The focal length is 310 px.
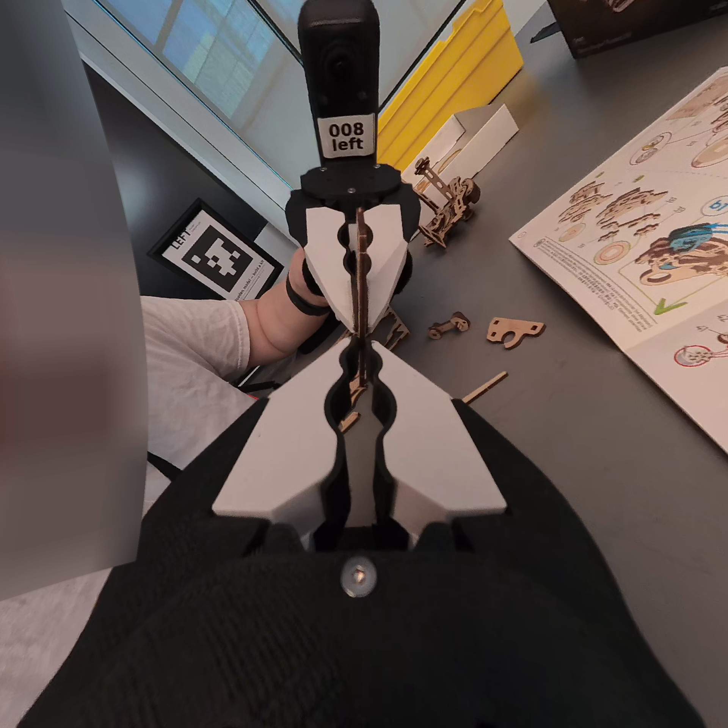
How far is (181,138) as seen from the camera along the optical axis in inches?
90.87

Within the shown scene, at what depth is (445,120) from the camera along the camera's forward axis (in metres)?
0.488

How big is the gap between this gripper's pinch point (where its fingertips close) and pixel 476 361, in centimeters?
9.5

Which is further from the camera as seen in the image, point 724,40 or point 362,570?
point 724,40

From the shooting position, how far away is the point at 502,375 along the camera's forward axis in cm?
18.1

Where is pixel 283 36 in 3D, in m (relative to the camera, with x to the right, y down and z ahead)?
(-0.566, -2.293, 2.136)

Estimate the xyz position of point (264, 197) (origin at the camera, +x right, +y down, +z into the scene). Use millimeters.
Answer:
(-861, -1436, 2631)

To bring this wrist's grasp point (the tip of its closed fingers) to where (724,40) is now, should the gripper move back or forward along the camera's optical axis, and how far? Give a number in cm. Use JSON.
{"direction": "forward", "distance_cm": 4.5}

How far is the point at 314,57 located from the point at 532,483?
0.774ft

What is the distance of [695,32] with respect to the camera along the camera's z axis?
221 millimetres

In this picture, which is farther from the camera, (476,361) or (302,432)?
(476,361)

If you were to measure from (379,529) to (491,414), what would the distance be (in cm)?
9.2

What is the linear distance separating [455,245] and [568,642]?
325mm

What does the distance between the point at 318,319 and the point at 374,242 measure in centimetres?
25.0

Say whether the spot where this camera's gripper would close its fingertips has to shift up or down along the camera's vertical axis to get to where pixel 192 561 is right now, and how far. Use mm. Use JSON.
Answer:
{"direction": "down", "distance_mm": 49}

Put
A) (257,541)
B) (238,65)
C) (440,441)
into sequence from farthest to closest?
(238,65)
(440,441)
(257,541)

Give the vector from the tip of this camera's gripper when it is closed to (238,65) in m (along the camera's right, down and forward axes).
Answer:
(-0.914, -2.166, 2.079)

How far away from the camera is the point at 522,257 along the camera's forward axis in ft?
0.754

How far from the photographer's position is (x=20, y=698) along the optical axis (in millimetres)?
182

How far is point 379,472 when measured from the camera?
7.3 centimetres

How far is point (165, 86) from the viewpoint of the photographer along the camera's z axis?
7.271 feet

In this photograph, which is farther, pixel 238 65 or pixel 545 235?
pixel 238 65

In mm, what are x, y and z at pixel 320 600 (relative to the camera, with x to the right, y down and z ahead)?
(-7, 37, 47)

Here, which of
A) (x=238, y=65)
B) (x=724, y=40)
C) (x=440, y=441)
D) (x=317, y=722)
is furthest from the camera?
(x=238, y=65)

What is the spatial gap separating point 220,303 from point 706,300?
0.468 m

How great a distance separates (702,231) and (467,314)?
0.422 ft

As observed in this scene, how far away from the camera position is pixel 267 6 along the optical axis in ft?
6.761
